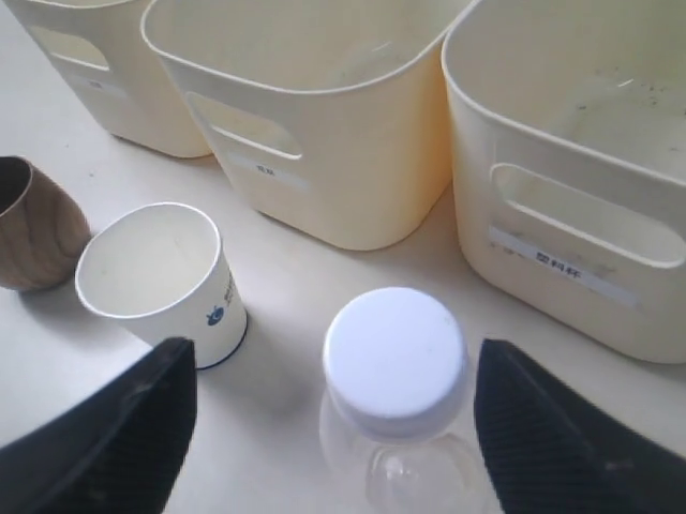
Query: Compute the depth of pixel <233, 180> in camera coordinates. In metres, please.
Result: 0.364 m
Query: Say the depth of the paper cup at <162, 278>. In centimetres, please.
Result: 32.6 cm
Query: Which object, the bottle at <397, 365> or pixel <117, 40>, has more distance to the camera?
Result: pixel <117, 40>
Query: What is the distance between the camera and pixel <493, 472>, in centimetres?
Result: 11.0 cm
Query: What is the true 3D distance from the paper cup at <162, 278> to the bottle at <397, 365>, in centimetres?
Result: 22.6 cm
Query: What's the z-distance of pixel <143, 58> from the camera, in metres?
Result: 0.351 m
